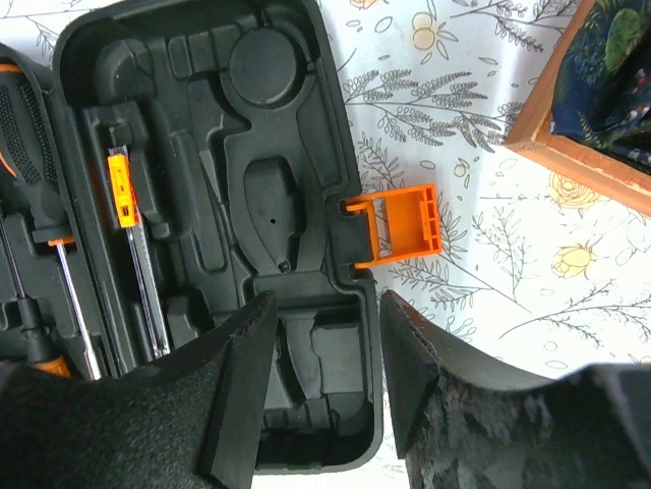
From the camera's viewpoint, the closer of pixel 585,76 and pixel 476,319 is pixel 585,76.
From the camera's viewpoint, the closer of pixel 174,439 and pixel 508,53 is pixel 174,439.
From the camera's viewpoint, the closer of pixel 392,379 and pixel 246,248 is pixel 392,379.
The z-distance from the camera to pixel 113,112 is 20.9 cm.
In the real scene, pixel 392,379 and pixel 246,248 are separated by 13.1 cm, point to point.
